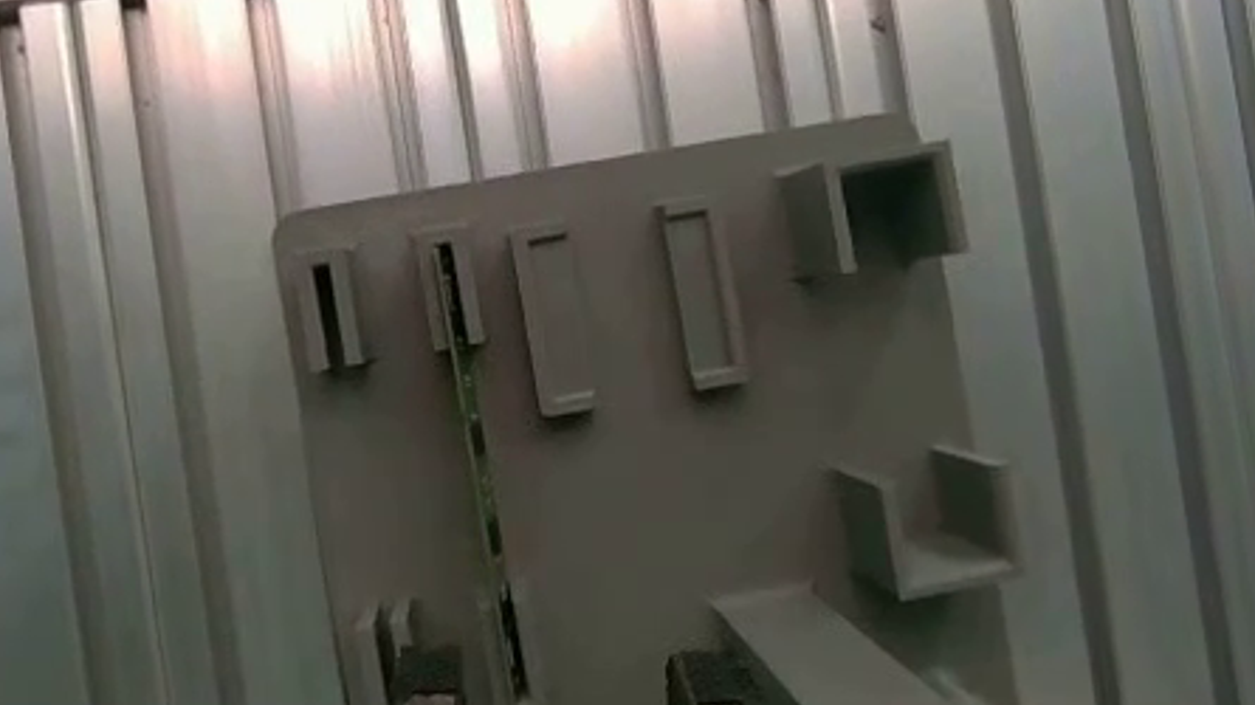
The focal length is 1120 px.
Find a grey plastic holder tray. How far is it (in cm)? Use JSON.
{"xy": [737, 463], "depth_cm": 34.9}
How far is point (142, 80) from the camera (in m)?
0.359
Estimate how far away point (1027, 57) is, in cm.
36.5
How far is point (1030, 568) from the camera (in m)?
0.357
